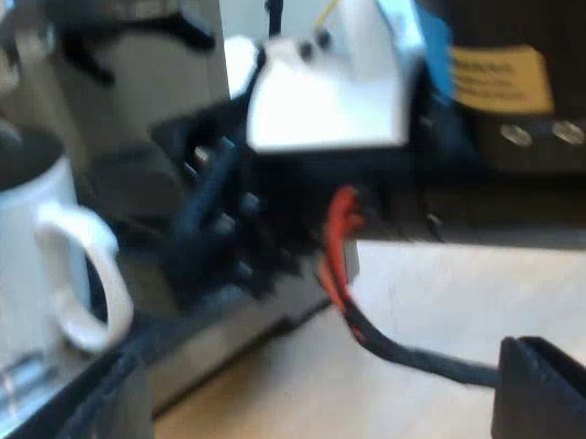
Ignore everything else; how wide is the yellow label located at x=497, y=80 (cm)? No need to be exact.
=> 2 cm
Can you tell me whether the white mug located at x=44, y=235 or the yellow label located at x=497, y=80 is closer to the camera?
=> The yellow label
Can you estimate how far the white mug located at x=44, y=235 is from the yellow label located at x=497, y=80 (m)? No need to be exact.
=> 0.23 m
